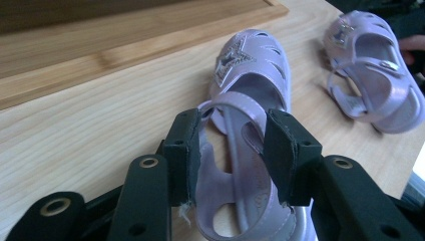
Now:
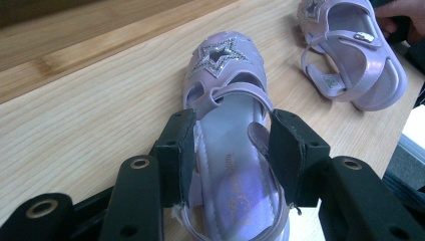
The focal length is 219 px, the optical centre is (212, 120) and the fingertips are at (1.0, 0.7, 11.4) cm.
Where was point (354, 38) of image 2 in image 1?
[380, 65]
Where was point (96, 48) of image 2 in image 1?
[147, 49]
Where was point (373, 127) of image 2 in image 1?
[392, 149]
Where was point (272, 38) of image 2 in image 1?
[299, 58]
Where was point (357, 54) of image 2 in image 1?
[381, 80]
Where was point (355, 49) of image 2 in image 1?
[380, 75]
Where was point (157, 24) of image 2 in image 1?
[199, 34]
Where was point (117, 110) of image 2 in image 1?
[164, 107]
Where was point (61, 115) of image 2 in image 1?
[115, 106]
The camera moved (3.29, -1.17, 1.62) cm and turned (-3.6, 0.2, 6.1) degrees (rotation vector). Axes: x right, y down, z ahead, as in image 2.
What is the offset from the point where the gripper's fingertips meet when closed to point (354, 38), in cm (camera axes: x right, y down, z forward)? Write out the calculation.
In image 1: (380, 65)
Lens distortion: small
Corrected for the turn = (380, 65) rotated by (3.6, -0.2, -6.1) degrees = (375, 32)
Shift in x = 375 - 354 = 21 px
Pixels from centre = 375 - 212 = 163 px
Depth = (focal length * move right - pixels from centre * move ahead) / shift = (219 * 3.29 - 163 * 1.62) / 21 = (720.51 - 264.06) / 21 = 456.45 / 21 = 21.7 cm
Right of the camera ≈ 14.2 cm
Down from the camera ≈ -8.3 cm
From the fingertips = (right, down, depth) - fingertips = (14.2, -8.3, 21.7) - (1.0, 0.7, 11.4) = (13.2, -9.0, 10.3) cm
Between the fingers? no
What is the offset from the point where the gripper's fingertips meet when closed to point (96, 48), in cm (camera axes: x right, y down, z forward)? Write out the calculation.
In image 1: (147, 49)
Lens distortion: small
Corrected for the turn = (147, 49) rotated by (3.6, -0.2, -6.1) degrees = (137, 41)
Shift in x = 137 - 96 = 41 px
Pixels from centre = 137 - 212 = -75 px
Depth = (focal length * move right - pixels from centre * move ahead) / shift = (219 * 3.29 - (-75) * 1.62) / 41 = (720.51 - (-121.5)) / 41 = 842.01 / 41 = 20.5 cm
Right of the camera ≈ -10.9 cm
Down from the camera ≈ -6.9 cm
From the fingertips = (right, down, depth) - fingertips = (-10.9, -6.9, 20.5) - (1.0, 0.7, 11.4) = (-11.9, -7.6, 9.1) cm
Between the fingers? no
